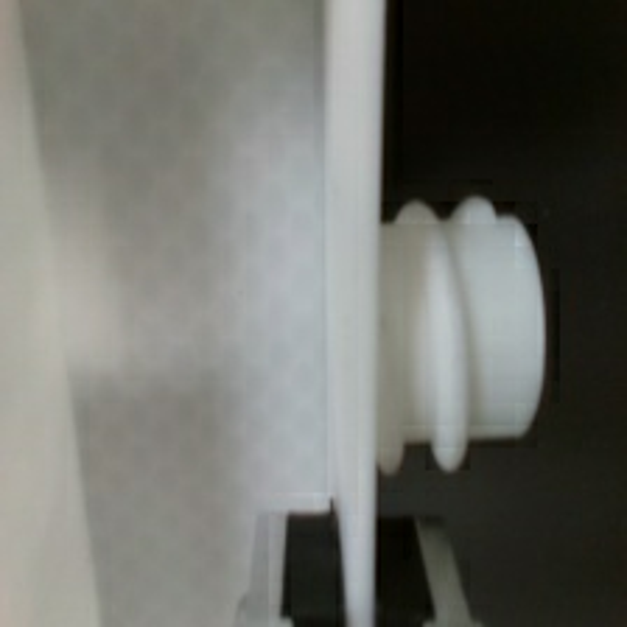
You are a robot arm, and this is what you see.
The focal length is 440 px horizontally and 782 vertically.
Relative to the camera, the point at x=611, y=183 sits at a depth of twelve centimetres.
